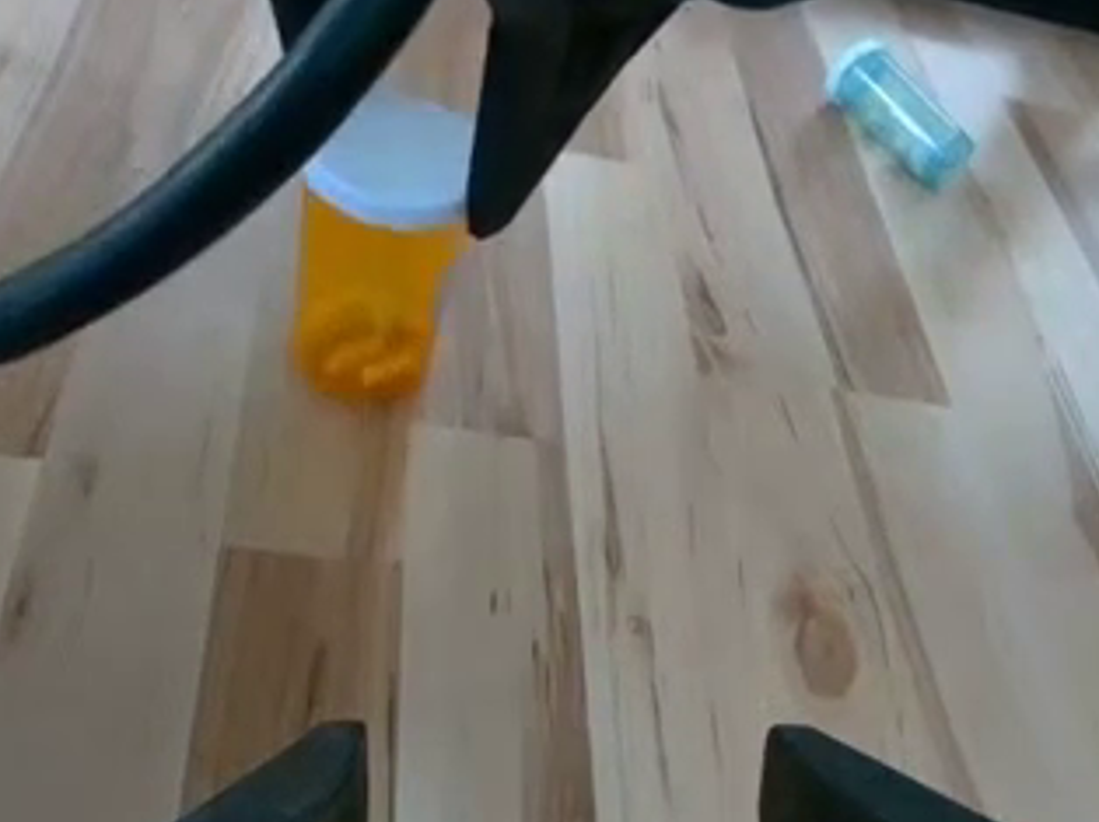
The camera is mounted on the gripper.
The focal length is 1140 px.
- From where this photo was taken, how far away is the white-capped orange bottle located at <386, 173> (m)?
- Close to 0.259 meters.
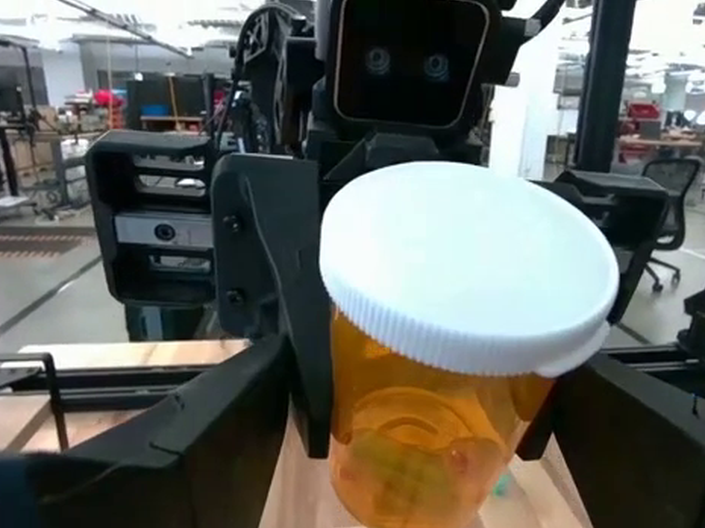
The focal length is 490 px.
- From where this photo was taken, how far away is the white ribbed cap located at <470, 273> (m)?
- Close to 0.068 meters.
